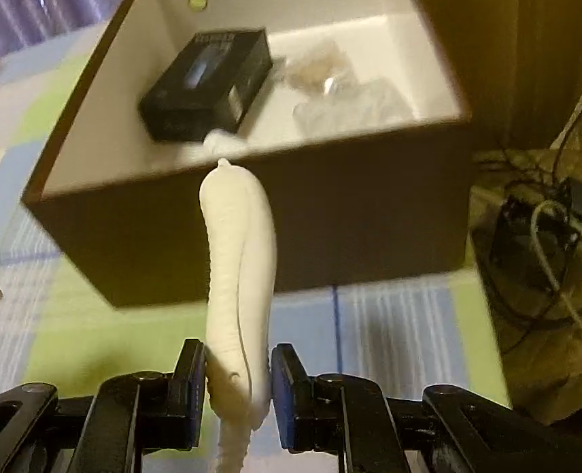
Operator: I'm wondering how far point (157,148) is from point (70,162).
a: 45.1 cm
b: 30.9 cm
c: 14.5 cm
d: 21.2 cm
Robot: c
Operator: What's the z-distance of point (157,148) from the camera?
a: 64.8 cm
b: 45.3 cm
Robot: b
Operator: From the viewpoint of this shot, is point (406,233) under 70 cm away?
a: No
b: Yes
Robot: b
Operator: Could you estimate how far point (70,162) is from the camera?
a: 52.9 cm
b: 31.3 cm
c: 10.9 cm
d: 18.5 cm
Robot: b
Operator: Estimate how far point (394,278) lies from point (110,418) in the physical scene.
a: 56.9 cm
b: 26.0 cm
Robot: b
